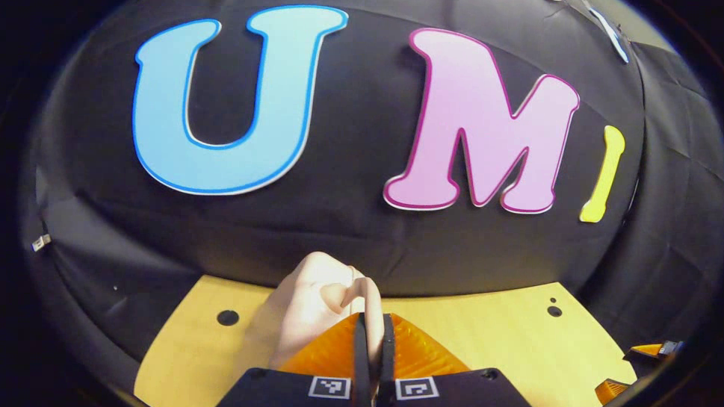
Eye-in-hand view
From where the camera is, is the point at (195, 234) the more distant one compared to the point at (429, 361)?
Yes

